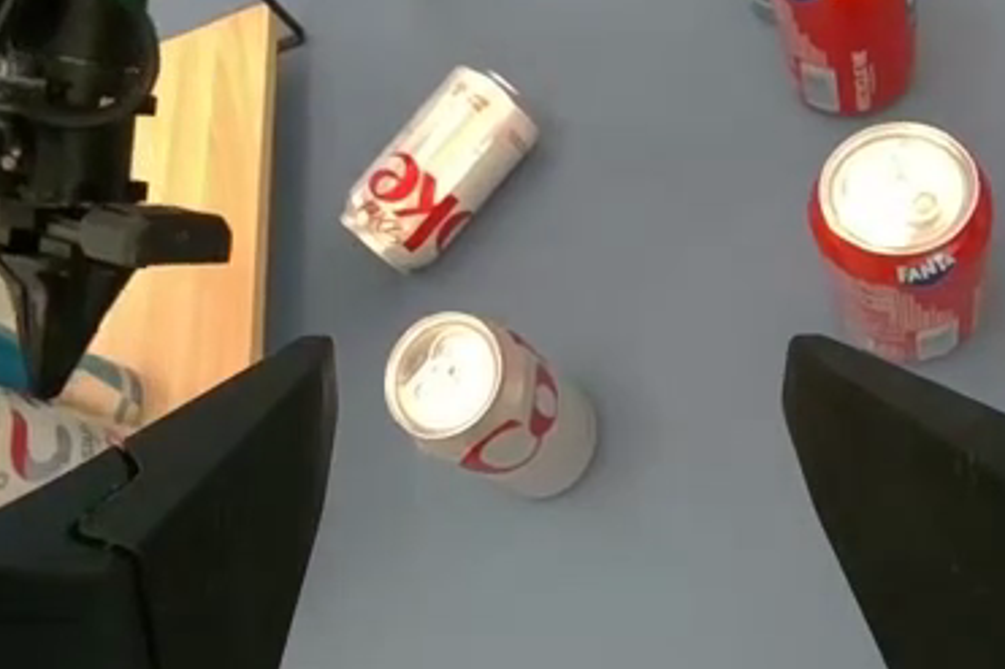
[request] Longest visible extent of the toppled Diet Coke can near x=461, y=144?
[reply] approximately 4.7 inches
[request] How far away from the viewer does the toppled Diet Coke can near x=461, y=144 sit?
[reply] approximately 19.4 inches
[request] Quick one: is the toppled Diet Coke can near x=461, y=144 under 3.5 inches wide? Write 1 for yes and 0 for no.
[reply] 1
